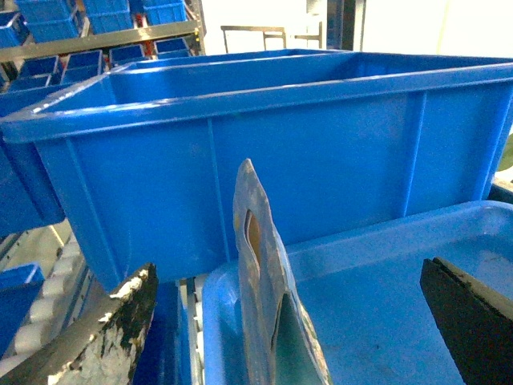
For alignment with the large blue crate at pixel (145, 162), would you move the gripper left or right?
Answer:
left
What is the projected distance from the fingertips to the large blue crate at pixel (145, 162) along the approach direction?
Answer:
15.3 cm
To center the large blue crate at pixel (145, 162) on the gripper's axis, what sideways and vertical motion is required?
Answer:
10.0 cm to the left / 3.2 cm down
